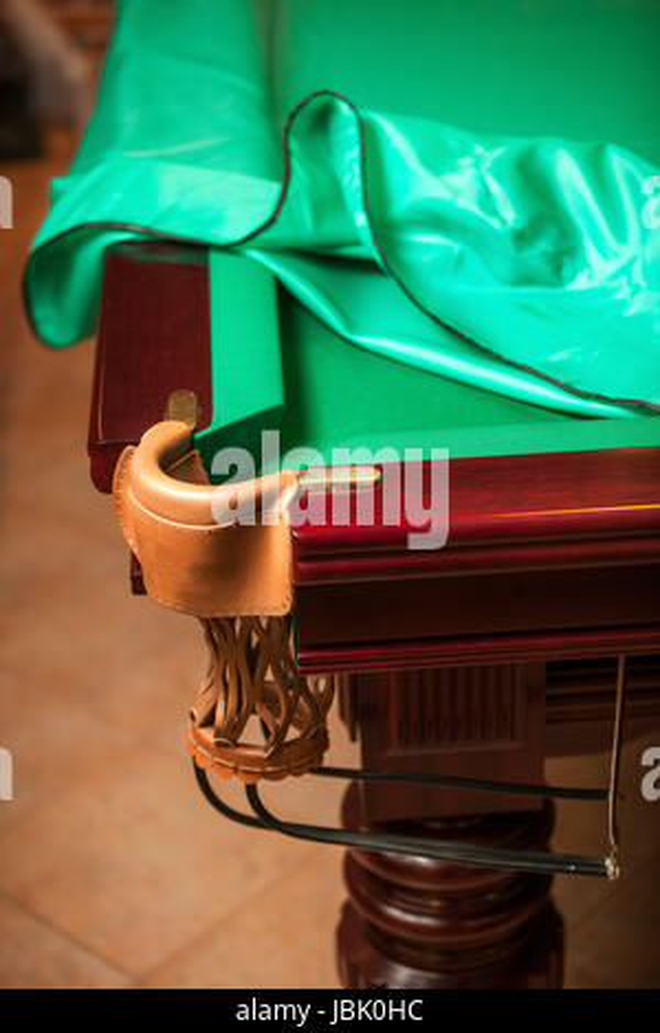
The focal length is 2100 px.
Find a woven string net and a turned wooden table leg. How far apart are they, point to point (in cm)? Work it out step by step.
Woven string net: pixel (258, 702), depth: about 154.8 cm
Turned wooden table leg: pixel (449, 911), depth: about 175.4 cm
Difference across the image: about 24.7 cm
Depth difference = 175.4 - 154.8 = 20.6 cm
Straight-line distance = sqrt(difference across the image^2 + depth difference^2) = sqrt(24.7^2 + 20.6^2) = 32.2 cm
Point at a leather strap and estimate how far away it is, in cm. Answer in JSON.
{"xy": [203, 530], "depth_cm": 140.8}
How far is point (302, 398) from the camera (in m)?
1.62
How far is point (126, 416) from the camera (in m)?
1.53
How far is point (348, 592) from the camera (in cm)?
144.4
